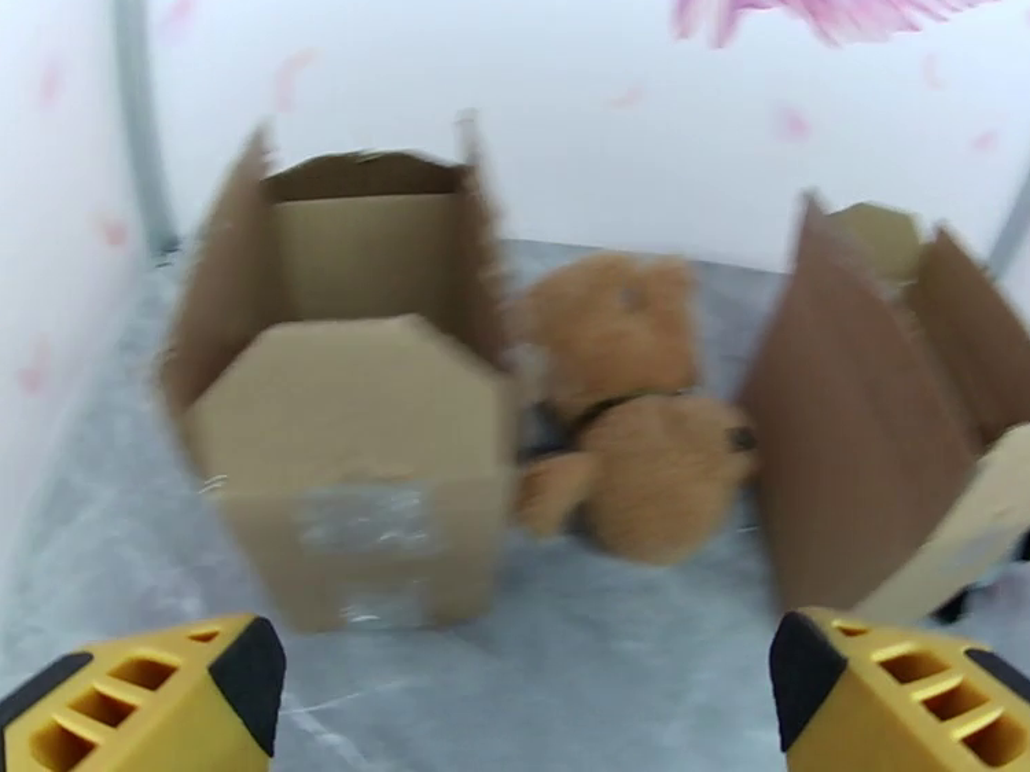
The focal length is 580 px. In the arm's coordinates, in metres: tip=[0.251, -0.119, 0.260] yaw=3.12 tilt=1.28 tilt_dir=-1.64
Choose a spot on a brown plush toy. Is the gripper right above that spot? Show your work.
Brown plush toy: pixel (657, 456)
Where the gripper would land: (467, 765)
Gap right in the image ≈ 0.096 m
Gap up in the image ≈ 0.167 m
Image right, in the arm's axes = (cos(yaw), sin(yaw)) = (cos(3.12), sin(3.12)) = (-1.000, 0.022)
Image up, in the arm's axes = (-sin(yaw), cos(yaw)) = (-0.022, -1.000)
Move = gap right × image right + gap up × image up = 0.096 × (-1.000, 0.022) + 0.167 × (-0.022, -1.000) = (-0.100, -0.165) m
Goal = tip + move = (0.251, -0.119) + (-0.100, -0.165) = (0.151, -0.284) m
Distance to move = √((-0.100)² + (-0.165)²) = 0.193 m
Lined up (within 0.02 m)? 0.193 ≥ 0.02, so no
